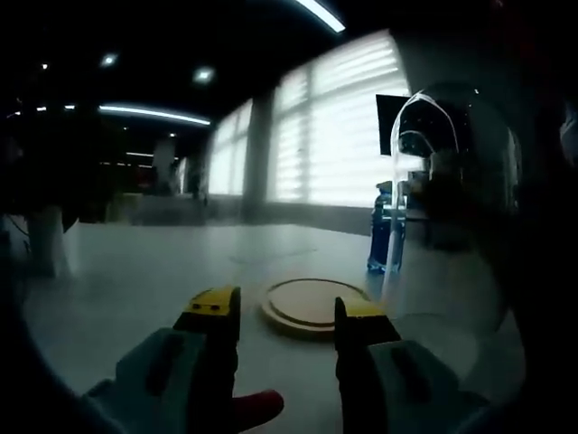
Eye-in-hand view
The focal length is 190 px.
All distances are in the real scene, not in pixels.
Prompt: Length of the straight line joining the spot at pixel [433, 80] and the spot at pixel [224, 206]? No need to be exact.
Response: approximately 2.7 m

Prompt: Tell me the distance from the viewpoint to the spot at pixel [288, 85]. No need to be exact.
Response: approximately 2.2 m

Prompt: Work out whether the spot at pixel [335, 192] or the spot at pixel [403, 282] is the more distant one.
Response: the spot at pixel [335, 192]

